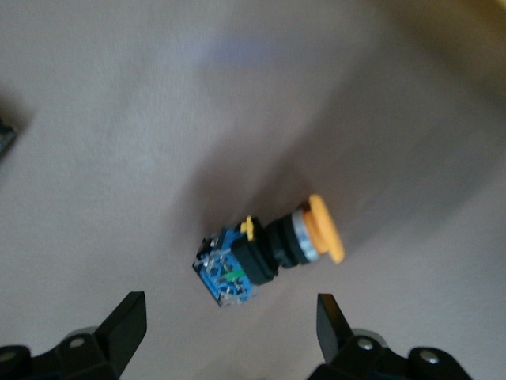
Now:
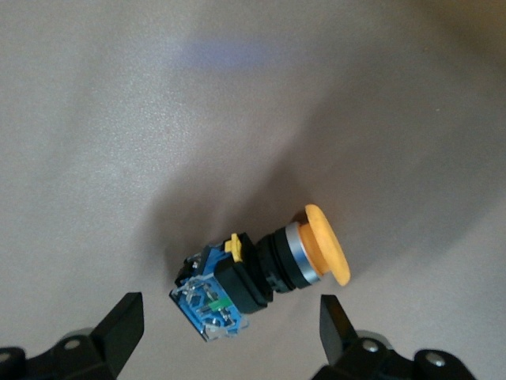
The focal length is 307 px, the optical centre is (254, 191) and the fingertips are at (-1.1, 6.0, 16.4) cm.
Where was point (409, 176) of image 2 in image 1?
[400, 171]
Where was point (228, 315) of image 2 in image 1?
[240, 285]
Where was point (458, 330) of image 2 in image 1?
[449, 300]
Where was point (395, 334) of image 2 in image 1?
[388, 305]
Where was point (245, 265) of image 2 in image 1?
[257, 244]
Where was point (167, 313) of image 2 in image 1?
[188, 283]
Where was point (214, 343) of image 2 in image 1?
[227, 308]
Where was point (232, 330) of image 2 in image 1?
[242, 298]
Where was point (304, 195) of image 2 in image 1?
[309, 185]
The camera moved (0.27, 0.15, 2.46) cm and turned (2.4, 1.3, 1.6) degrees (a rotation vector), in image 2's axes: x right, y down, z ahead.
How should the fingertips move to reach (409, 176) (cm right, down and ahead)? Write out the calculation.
In image 1: (400, 171)
Lens distortion: small
Corrected for the turn = (400, 171) rotated by (-2.4, -1.3, -1.6) degrees = (391, 180)
Shift in x = 391 - 409 = -18 px
Pixels from centre = 391 - 254 = 137 px
Depth = (focal length * move right - pixels from centre * move ahead) / shift = (307 * 0.27 - 137 * 2.46) / (-18) = (82.89 - 337.02) / (-18) = -254.13 / (-18) = 14.1 cm
Right of the camera = (x - centre x) * depth / focal length = (409 - 254) * 14.1 / 307 = 7.1 cm
Down from the camera = (y - centre y) * depth / focal length = (176 - 191) * 14.1 / 307 = -0.7 cm
From the fingertips = (right, down, depth) - fingertips = (7.1, -0.7, 14.1) - (-1.1, 6.0, 16.4) = (8.2, -6.7, -2.3) cm
Between the fingers? no
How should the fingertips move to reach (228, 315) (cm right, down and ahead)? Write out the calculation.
In image 1: (240, 285)
Lens distortion: small
Corrected for the turn = (240, 285) rotated by (-2.4, -1.3, -1.6) degrees = (236, 300)
Shift in y = 300 - 315 = -15 px
Pixels from centre = 300 - 191 = 109 px
Depth = (focal length * move down - pixels from centre * move ahead) / shift = (307 * 0.15 - 109 * 2.46) / (-15) = (46.05 - 268.14) / (-15) = -222.09 / (-15) = 14.8 cm
Right of the camera = (x - centre x) * depth / focal length = (228 - 254) * 14.8 / 307 = -1.3 cm
Down from the camera = (y - centre y) * depth / focal length = (315 - 191) * 14.8 / 307 = 6.0 cm
From the fingertips = (right, down, depth) - fingertips = (-1.3, 6.0, 14.8) - (-1.1, 6.0, 16.4) = (-0.2, 0.0, -1.6) cm
Between the fingers? yes
